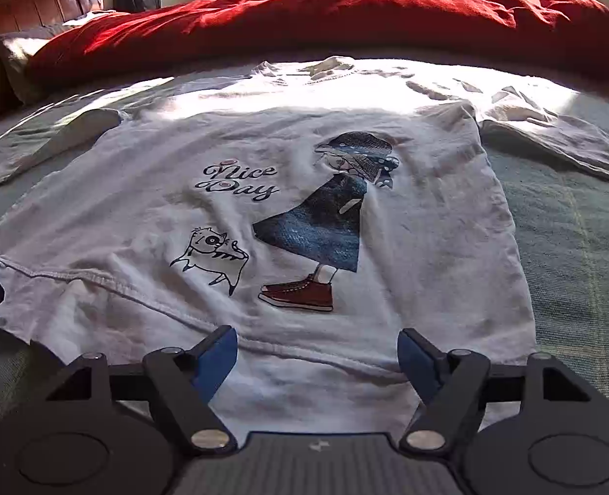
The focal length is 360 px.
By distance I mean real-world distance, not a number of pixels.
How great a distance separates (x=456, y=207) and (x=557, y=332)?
0.11 m

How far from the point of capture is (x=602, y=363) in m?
0.14

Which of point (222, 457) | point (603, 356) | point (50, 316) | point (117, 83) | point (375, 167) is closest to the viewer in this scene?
point (222, 457)

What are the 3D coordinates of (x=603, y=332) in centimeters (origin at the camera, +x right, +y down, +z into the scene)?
(16.7, 4.8, 14.9)

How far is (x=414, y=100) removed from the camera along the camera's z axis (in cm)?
38.5

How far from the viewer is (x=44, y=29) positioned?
40.80 inches

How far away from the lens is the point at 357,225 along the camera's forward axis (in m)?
0.23

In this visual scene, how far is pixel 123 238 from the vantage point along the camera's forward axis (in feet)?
0.80

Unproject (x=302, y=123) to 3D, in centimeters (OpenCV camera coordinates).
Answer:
(-0.3, -12.3, 34.8)

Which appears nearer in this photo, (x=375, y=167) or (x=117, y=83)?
(x=375, y=167)

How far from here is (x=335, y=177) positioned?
0.874 ft

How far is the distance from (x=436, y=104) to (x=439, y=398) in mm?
351

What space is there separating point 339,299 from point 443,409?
124 mm

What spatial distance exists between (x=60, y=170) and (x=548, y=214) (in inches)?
19.62

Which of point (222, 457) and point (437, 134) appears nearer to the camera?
point (222, 457)

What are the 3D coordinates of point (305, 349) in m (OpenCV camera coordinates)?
(0.000, 0.048, 0.167)

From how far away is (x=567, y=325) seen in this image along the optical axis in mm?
158

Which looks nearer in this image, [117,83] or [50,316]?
[50,316]

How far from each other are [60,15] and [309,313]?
184.8 centimetres

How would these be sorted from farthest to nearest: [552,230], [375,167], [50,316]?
[375,167], [552,230], [50,316]

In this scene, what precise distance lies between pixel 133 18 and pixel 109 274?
119.9 cm

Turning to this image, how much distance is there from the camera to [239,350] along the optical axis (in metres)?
0.17

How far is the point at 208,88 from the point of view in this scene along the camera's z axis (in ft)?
1.69
